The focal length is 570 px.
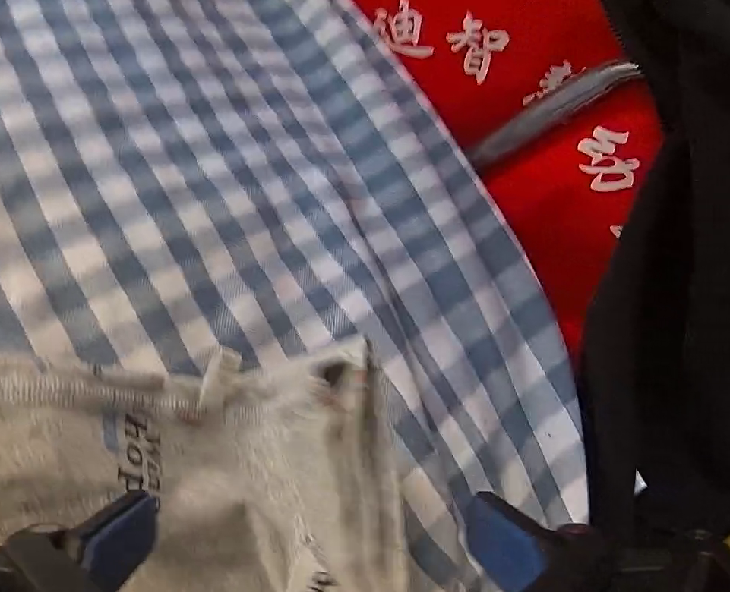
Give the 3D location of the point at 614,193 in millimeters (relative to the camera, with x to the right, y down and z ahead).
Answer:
(179, -77, 374)

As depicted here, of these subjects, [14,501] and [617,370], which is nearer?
[14,501]

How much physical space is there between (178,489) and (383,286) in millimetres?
174

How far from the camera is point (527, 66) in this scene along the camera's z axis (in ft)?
1.259

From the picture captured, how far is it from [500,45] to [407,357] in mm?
248

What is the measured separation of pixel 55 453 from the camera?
0.498ft

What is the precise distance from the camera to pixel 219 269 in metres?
0.244

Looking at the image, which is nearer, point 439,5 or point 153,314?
point 153,314

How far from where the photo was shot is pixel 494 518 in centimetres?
12.5

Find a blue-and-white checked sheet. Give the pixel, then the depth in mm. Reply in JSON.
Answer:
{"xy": [2, 140], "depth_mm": 191}

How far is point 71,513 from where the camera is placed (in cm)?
14.8

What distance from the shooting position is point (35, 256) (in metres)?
0.182

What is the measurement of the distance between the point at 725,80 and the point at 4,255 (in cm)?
35.4

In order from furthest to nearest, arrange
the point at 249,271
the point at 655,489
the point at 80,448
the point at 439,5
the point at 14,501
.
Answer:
1. the point at 439,5
2. the point at 655,489
3. the point at 249,271
4. the point at 80,448
5. the point at 14,501

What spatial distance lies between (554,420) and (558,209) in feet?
0.522

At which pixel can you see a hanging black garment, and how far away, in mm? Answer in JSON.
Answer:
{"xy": [725, 216], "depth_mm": 282}

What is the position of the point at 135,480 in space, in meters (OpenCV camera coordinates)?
(-0.076, 0.060, 0.169)

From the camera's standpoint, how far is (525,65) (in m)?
0.385

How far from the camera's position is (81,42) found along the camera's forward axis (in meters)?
0.244
